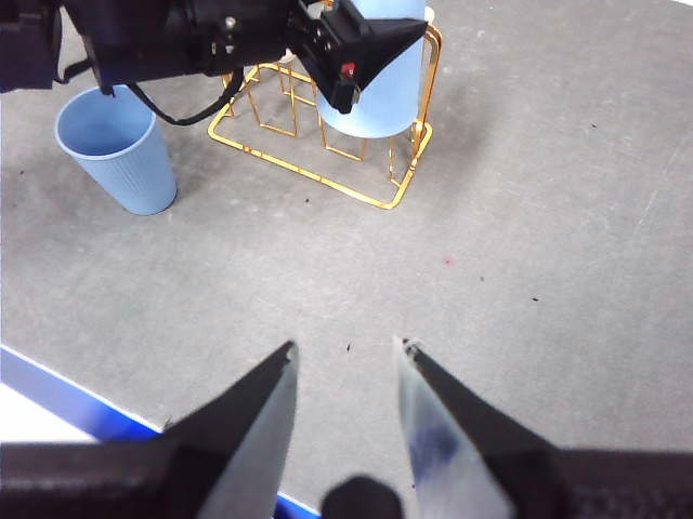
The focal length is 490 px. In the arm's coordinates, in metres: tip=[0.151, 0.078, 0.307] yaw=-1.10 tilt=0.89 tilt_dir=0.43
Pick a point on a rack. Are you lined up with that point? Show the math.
Rack: pixel (326, 162)
Where the gripper would land if it went straight down: (330, 473)
Gap right in the image: about -0.015 m
Gap up in the image: about 0.310 m
Image right, in the arm's axes = (cos(yaw), sin(yaw)) = (cos(-1.10), sin(-1.10)) = (0.454, -0.891)
Image up, in the arm's axes = (-sin(yaw), cos(yaw)) = (0.891, 0.454)
Move = gap right * image right + gap up * image up = -0.015 * (0.454, -0.891) + 0.310 * (0.891, 0.454) = (0.269, 0.154) m
Goal = tip + move = (0.151, 0.078) + (0.269, 0.154) = (0.420, 0.232) m
Distance to move = sqrt(0.269^2 + 0.154^2) = 0.310 m
Lined up (within 0.02 m)? 0.310 >= 0.02, so no
